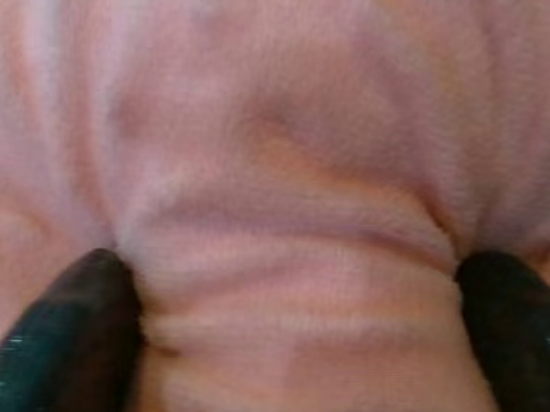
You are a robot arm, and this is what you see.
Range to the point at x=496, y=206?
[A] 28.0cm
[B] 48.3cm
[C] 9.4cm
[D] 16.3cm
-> [C]
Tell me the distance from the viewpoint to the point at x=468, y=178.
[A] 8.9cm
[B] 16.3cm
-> [A]
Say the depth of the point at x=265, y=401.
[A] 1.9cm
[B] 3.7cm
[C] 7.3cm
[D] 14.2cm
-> [C]
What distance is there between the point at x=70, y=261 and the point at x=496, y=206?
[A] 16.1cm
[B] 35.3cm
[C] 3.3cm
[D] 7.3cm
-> [D]
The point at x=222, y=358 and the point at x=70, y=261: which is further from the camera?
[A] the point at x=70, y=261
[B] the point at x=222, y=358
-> [A]
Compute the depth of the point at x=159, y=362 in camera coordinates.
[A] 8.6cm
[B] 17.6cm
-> [A]
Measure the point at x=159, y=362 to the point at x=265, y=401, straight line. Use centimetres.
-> 2.1cm
